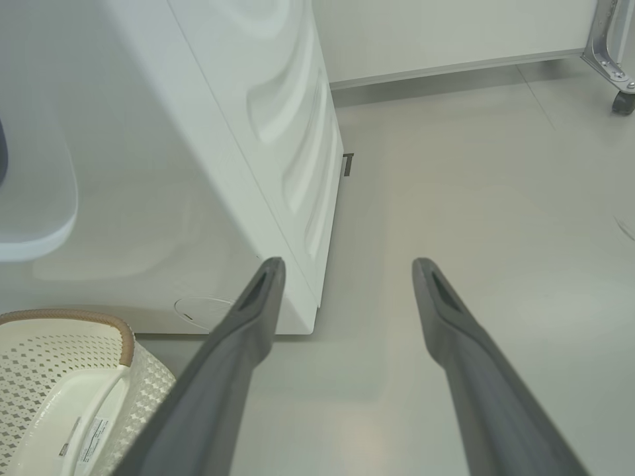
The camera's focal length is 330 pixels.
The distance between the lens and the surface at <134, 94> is 21cm.
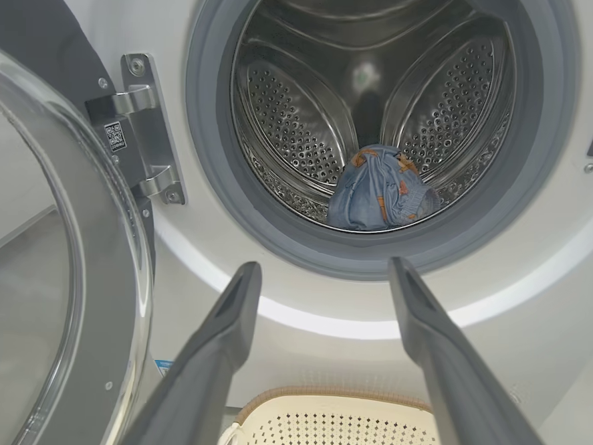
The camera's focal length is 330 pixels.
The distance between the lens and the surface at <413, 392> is 43cm.
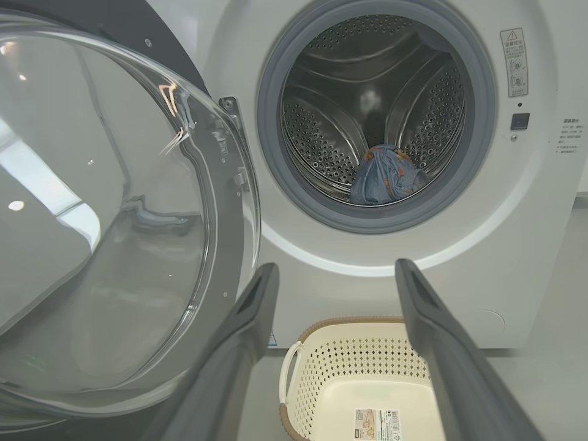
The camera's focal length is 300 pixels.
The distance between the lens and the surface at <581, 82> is 32cm.
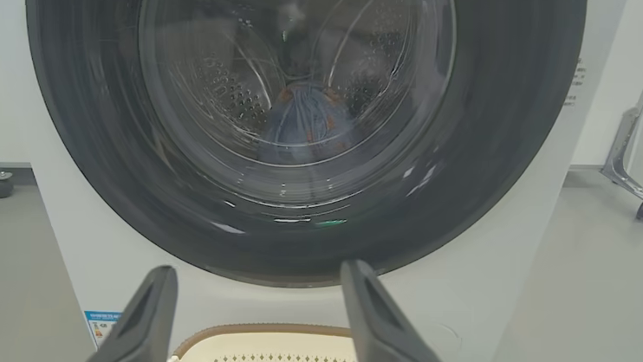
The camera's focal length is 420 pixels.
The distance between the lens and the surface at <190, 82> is 45cm.
